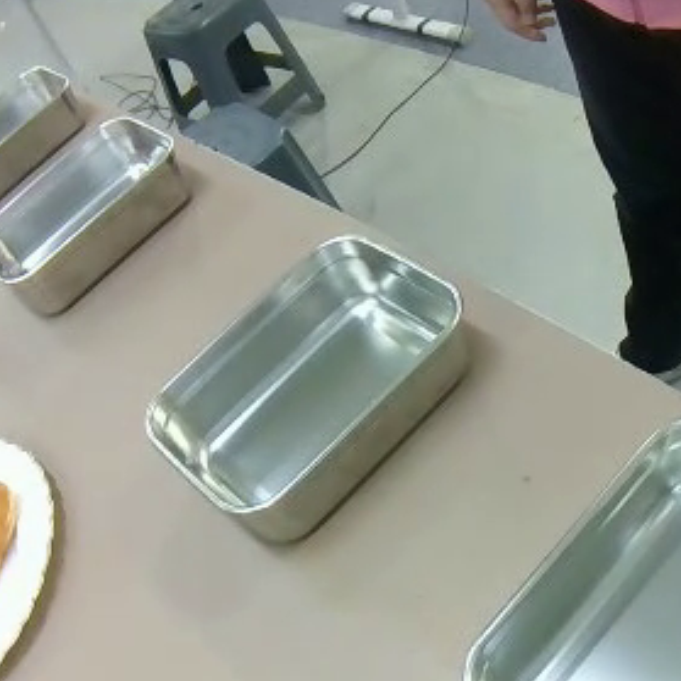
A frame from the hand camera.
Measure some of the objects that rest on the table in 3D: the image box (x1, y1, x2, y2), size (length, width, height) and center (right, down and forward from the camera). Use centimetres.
- rectangular metal tray: [146, 237, 469, 542]; [18.7, 13.9, 5.4]; [-1.3, 2.7, 53.2] cm

